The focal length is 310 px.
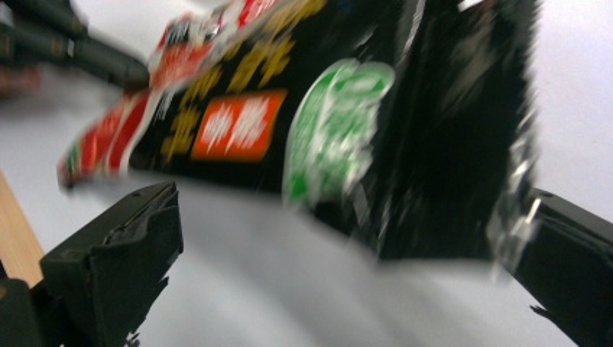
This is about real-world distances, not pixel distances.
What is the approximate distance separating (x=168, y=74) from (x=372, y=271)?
0.521ft

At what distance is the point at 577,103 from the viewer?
0.184m

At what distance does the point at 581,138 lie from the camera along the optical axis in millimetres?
175

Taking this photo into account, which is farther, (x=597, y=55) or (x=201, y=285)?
(x=597, y=55)

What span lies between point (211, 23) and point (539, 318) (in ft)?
0.743

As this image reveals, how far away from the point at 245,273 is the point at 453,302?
10.2 cm

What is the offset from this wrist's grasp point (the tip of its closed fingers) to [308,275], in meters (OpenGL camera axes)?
(-0.007, -0.043, -0.046)

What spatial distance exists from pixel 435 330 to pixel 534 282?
8.0 cm

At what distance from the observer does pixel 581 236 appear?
0.208 feet

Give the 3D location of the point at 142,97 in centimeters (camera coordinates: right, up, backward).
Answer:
(-8.9, 4.2, -17.1)

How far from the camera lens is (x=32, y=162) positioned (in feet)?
0.709

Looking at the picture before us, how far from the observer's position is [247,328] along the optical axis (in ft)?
0.496

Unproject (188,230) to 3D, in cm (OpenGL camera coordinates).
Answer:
(-6.6, -3.2, -17.8)

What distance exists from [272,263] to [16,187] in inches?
7.32

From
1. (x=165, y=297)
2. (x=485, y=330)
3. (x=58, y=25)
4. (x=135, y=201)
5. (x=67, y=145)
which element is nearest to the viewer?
(x=135, y=201)

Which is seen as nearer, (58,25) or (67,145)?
(58,25)

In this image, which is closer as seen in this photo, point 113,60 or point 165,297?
point 165,297

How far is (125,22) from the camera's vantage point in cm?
27.2

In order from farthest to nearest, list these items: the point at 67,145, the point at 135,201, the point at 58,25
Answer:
1. the point at 67,145
2. the point at 58,25
3. the point at 135,201

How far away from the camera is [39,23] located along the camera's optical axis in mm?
185

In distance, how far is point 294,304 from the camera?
153 mm

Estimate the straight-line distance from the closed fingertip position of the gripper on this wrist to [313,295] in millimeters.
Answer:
66

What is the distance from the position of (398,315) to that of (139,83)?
0.194 meters

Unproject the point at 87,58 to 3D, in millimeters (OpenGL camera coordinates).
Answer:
(-129, 69, -184)

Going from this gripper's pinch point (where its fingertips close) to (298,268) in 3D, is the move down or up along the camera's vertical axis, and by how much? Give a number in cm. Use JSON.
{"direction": "down", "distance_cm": 4.0}

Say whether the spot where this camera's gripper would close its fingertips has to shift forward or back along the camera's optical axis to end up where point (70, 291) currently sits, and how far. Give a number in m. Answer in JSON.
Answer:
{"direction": "back", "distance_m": 0.056}

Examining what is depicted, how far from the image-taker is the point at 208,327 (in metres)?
0.153
